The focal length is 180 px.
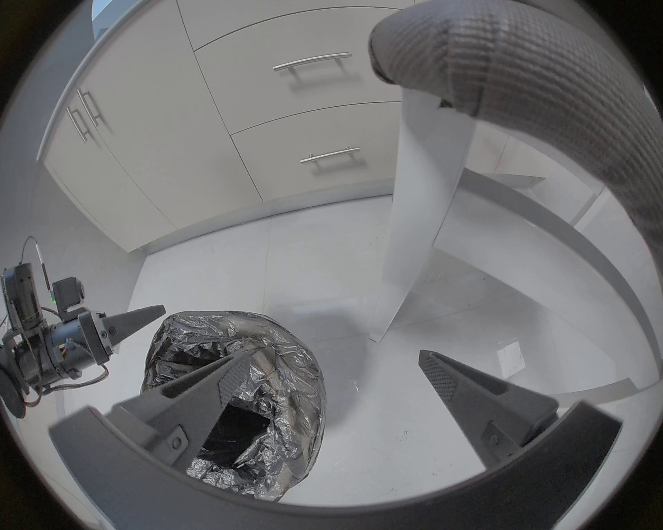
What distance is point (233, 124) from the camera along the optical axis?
31.8 cm

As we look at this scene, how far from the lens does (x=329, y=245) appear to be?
53.9cm

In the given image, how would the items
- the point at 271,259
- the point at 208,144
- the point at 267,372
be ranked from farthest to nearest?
the point at 271,259, the point at 208,144, the point at 267,372

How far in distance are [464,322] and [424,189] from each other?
442 mm

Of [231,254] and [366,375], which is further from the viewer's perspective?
[231,254]

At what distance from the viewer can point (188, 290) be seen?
1.751 ft

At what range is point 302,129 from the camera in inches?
14.25

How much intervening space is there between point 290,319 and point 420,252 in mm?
394

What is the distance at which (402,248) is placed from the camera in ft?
0.360

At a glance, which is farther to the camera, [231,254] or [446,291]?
[231,254]

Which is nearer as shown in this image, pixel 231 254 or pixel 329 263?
pixel 329 263

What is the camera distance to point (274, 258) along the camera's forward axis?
0.544 metres

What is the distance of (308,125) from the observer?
0.353 metres

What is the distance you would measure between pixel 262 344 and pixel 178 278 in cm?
66.8

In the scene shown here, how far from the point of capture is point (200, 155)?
0.357 m

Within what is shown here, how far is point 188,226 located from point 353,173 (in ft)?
2.024

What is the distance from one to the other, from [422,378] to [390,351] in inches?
3.67

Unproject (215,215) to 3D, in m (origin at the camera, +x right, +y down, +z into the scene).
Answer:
(-0.396, -0.171, 0.538)

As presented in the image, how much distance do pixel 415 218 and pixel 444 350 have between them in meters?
0.396

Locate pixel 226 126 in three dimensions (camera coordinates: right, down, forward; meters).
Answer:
(-0.246, -0.325, 0.317)

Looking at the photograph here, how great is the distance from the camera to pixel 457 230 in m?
0.072

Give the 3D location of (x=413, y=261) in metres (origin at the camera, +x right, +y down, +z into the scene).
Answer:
(0.055, -0.003, 0.113)

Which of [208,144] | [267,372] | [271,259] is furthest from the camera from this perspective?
[271,259]
